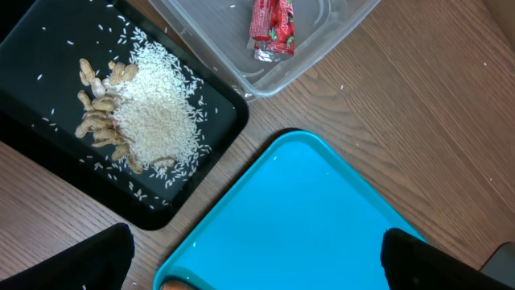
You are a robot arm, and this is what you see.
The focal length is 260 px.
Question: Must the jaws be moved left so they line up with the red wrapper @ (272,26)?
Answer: No

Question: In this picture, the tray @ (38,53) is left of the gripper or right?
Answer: Left

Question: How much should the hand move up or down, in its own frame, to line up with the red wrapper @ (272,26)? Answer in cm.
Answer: Up by 6.4 centimeters

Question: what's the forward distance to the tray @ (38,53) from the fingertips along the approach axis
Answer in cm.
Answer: 23.0 centimeters

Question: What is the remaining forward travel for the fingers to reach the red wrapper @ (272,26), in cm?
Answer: 22.9 centimeters

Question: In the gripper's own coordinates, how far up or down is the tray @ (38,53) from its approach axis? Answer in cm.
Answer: Up by 3.8 centimeters

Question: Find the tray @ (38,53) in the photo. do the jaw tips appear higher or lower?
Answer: Lower

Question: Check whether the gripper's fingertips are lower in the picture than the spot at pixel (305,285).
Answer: No

